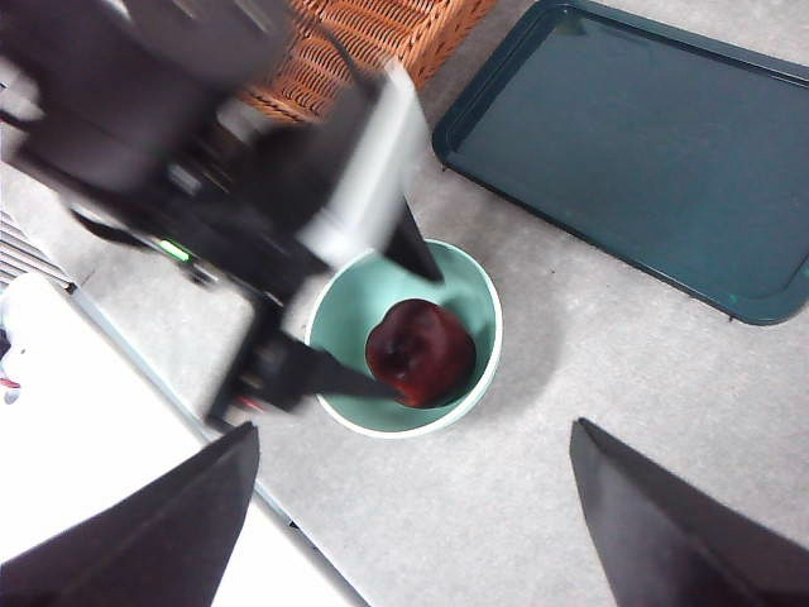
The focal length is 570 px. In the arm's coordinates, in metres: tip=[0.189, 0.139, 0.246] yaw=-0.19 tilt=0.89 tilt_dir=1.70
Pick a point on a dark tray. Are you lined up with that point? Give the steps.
Dark tray: at (652, 138)
Spot straight below the gripper: (560, 527)
Error right in the image ≈ 0.085 m
Error up in the image ≈ 0.235 m
Image right, in the arm's axes = (cos(yaw), sin(yaw)) = (cos(-0.19), sin(-0.19)) = (0.982, -0.189)
Image up, in the arm's axes = (-sin(yaw), cos(yaw)) = (0.189, 0.982)
Move = error right × image right + error up × image up = 0.085 × (0.982, -0.189) + 0.235 × (0.189, 0.982) = (0.128, 0.215) m
Goal = tip + move = (0.189, 0.139) + (0.128, 0.215) = (0.317, 0.354) m
Length of the move = √(0.128² + 0.215²) = 0.250 m
Lined up (within 0.02 m)? 0.250 ≥ 0.02, so no
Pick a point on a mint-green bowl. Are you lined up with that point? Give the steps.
Mint-green bowl: at (352, 304)
Spot straight below the gripper: (560, 527)
Error right in the image ≈ -0.113 m
Error up in the image ≈ 0.133 m
Image right, in the arm's axes = (cos(yaw), sin(yaw)) = (cos(-0.19), sin(-0.19)) = (0.982, -0.189)
Image up, in the arm's axes = (-sin(yaw), cos(yaw)) = (0.189, 0.982)
Move = error right × image right + error up × image up = -0.113 × (0.982, -0.189) + 0.133 × (0.189, 0.982) = (-0.086, 0.152) m
Goal = tip + move = (0.189, 0.139) + (-0.086, 0.152) = (0.103, 0.291) m
Length of the move = √((-0.086)² + 0.152²) = 0.175 m
Lined up (within 0.02 m)? 0.175 ≥ 0.02, so no
